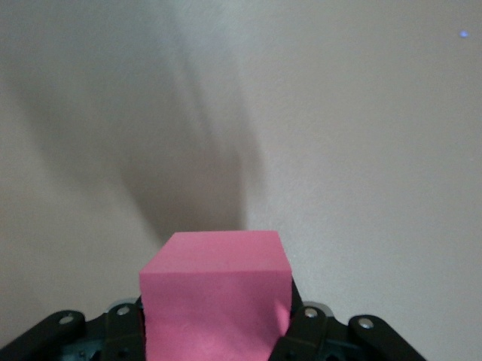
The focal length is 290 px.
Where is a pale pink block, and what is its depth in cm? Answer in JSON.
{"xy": [216, 287], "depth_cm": 11.5}
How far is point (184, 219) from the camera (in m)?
0.22
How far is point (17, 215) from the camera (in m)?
0.21
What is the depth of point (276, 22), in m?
0.20
